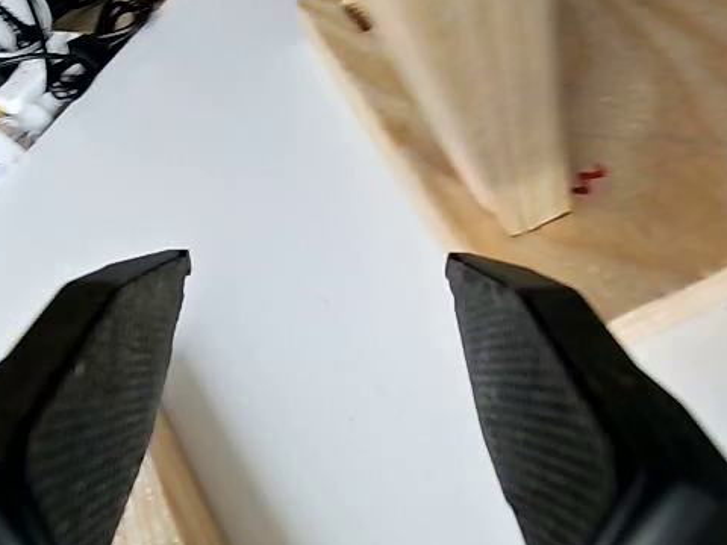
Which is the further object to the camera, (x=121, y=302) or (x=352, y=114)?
(x=352, y=114)

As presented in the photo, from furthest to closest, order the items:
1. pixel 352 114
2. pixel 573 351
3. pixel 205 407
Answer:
pixel 352 114
pixel 205 407
pixel 573 351

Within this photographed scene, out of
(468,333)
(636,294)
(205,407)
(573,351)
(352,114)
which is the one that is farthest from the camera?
(352,114)

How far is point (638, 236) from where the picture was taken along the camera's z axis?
146mm

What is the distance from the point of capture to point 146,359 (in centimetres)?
7.6

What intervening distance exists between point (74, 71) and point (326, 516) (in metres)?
0.450

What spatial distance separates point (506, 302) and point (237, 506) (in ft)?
0.439

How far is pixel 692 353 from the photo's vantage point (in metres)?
0.137

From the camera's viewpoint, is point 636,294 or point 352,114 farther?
point 352,114

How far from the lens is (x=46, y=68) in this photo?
15.82 inches

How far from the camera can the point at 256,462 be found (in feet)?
0.546

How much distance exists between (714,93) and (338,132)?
0.152 m

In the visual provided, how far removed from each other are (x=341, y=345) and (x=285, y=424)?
36 mm

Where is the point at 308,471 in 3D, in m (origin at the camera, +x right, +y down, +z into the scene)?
(-0.019, 0.068, 0.159)

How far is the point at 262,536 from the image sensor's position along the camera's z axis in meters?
0.153

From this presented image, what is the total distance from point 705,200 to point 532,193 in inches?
1.92

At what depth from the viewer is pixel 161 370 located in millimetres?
84

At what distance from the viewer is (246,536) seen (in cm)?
15.5

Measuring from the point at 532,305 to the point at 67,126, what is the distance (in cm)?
44.4

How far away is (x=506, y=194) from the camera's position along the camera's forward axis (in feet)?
0.475

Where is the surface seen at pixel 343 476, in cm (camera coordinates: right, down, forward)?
(-0.7, 6.8, 15.5)

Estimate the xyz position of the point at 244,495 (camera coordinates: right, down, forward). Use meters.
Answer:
(-0.042, 0.079, 0.162)
